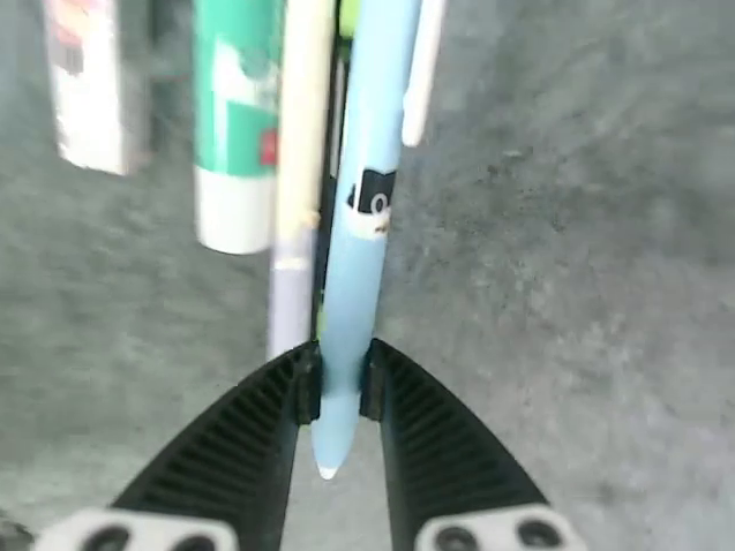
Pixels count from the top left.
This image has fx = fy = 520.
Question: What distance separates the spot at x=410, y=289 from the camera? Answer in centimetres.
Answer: 16.6

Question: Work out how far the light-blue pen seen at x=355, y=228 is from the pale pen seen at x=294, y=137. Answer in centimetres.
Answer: 3.5

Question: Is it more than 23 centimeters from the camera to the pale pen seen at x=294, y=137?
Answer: no

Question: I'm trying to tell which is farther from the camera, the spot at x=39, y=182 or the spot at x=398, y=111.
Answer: spot at x=39, y=182

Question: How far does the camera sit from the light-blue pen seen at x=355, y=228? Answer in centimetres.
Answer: 11.5

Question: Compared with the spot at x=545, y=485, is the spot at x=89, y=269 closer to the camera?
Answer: yes

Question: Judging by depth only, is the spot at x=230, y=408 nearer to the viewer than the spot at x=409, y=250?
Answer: yes

